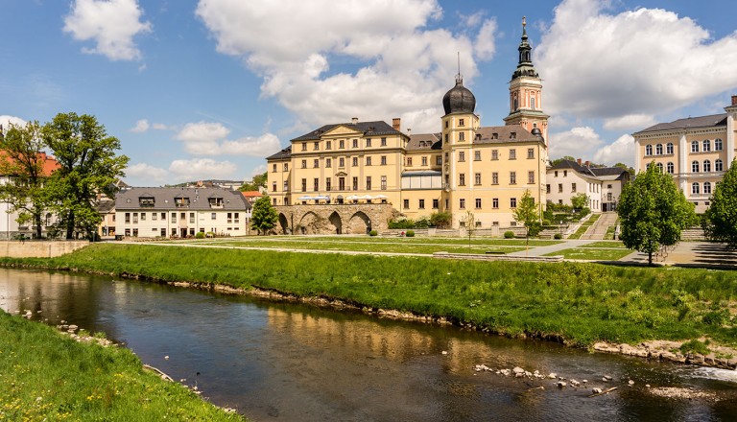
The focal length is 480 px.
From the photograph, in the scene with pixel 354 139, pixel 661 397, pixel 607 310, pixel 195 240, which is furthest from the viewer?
pixel 354 139

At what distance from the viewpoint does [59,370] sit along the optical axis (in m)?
14.3

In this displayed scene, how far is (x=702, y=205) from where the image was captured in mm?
70750

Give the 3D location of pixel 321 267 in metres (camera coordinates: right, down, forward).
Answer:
(-3.69, 4.46, 38.00)

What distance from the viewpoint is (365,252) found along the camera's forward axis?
42.3 m

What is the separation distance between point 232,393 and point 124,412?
15.5ft

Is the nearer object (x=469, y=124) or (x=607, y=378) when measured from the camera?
(x=607, y=378)

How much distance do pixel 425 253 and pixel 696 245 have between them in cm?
2601

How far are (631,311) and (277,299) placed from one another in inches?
856

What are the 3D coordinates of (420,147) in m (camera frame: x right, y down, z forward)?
(8.60, -10.49, 78.69)

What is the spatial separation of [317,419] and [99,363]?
757cm

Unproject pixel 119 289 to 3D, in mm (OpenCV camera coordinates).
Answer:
(-19589, 6152, 37656)

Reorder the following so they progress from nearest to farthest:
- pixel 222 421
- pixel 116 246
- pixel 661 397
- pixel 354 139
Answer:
pixel 222 421 → pixel 661 397 → pixel 116 246 → pixel 354 139

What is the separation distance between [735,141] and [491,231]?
37.4 m

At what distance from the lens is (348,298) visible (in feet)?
101

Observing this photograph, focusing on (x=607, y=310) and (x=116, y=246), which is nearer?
(x=607, y=310)

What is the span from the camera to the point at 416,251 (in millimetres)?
42688

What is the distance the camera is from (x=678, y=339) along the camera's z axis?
2061cm

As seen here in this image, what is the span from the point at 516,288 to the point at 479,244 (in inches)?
806

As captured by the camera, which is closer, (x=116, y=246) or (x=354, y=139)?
(x=116, y=246)

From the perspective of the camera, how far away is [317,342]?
72.2 ft

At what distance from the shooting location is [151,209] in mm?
77188

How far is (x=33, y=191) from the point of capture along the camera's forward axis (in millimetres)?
54188
